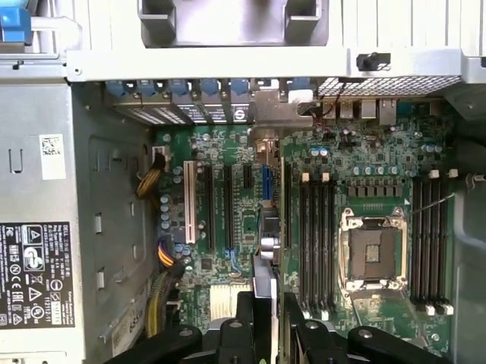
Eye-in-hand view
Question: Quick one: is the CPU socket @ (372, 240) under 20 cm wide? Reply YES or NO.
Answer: YES

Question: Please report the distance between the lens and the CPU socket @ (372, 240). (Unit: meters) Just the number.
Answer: 0.324

